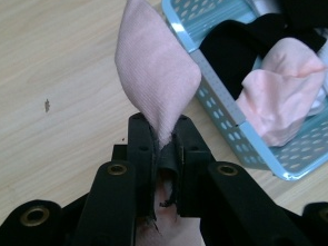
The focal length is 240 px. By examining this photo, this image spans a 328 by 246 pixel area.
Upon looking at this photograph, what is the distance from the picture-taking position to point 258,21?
323 mm

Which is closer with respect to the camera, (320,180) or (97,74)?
(97,74)

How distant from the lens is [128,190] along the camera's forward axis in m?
0.063

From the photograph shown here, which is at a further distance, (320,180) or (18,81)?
(320,180)

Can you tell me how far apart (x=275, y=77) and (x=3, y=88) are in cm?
32.5

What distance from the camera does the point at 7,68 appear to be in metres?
0.281

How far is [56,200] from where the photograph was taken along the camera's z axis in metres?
0.264

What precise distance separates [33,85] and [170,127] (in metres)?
0.251

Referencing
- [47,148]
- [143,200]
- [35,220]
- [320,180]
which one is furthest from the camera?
[320,180]

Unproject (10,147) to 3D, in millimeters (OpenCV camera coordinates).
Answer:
(-181, 29, 266)

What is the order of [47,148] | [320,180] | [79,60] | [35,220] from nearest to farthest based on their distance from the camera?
[35,220]
[47,148]
[79,60]
[320,180]

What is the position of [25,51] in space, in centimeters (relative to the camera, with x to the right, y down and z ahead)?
(-17.7, -9.1, 28.8)

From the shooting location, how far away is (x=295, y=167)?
0.233 m

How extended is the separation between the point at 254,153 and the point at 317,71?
0.415 feet

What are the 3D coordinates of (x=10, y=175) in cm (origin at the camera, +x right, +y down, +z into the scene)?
(-17.7, 6.1, 26.0)

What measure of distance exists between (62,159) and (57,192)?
3.7 centimetres

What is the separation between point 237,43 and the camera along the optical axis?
32.3cm

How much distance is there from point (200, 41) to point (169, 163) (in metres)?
0.268

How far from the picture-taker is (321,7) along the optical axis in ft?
1.055

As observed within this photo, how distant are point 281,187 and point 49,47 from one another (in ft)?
1.104

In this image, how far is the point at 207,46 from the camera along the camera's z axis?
0.315 m

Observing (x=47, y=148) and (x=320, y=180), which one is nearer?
(x=47, y=148)

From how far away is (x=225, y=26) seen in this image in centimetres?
31.2
